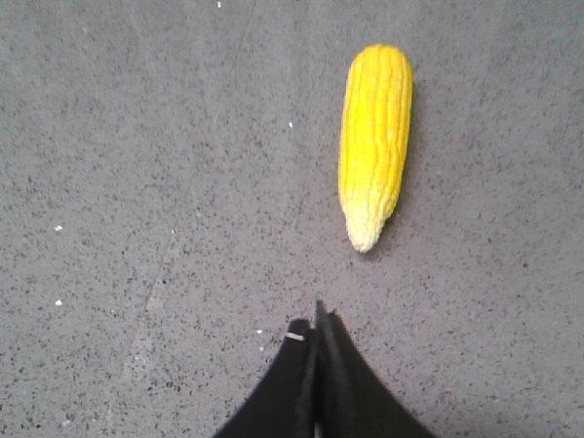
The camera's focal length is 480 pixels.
Relative move from jaws to the corn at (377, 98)?
=> Right: 4.5 centimeters; up: 3.3 centimeters; forward: 25.8 centimeters.
